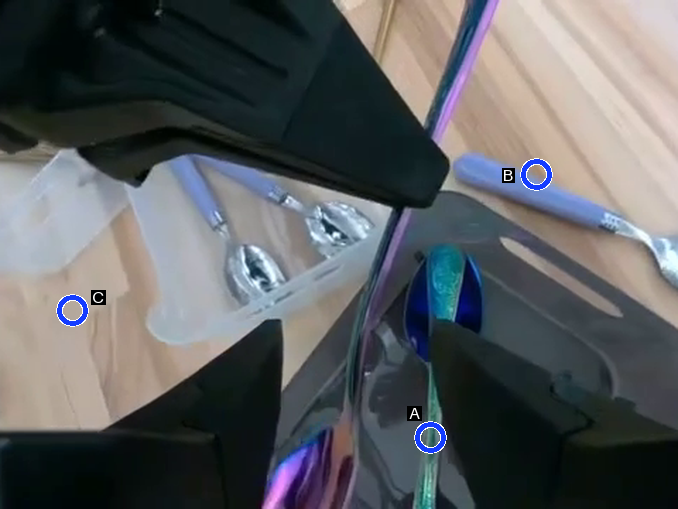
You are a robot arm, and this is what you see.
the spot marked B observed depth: 0.278 m
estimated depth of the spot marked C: 0.338 m
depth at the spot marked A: 0.257 m
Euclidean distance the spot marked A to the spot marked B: 0.165 m
